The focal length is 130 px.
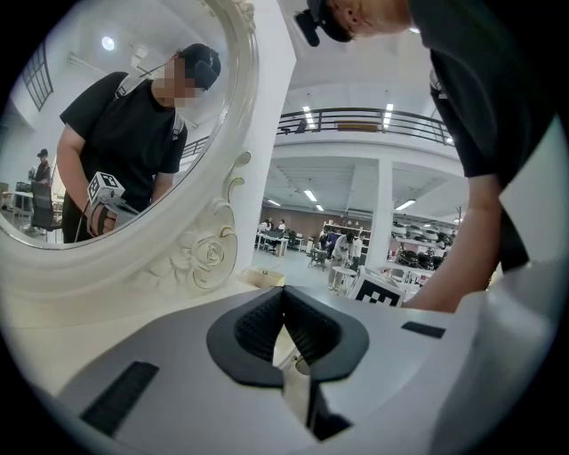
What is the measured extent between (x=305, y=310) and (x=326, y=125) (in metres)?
3.541

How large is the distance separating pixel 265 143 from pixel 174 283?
46.4 centimetres

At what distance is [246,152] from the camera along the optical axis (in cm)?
27.0

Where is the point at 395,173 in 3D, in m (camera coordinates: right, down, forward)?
(2.199, -1.016, 2.108)

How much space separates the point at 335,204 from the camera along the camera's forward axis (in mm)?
4969

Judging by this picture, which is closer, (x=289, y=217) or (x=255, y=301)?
(x=255, y=301)

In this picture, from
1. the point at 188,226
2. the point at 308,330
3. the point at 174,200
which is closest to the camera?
the point at 308,330

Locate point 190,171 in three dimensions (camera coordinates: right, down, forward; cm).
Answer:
(-15.7, -9.1, 19.0)

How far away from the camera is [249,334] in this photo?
0.220ft

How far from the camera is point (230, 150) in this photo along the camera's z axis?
0.232 metres

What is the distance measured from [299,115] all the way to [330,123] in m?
0.849

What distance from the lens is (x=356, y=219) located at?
14.923 ft

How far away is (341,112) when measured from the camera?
2.355 metres

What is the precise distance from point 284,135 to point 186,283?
312.9 cm

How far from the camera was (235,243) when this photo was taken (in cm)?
30.0

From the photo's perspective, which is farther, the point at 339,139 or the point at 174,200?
the point at 339,139

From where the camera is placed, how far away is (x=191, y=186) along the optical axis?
0.592ft

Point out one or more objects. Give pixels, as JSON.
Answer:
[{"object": "ornate oval mirror", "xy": [116, 133]}]
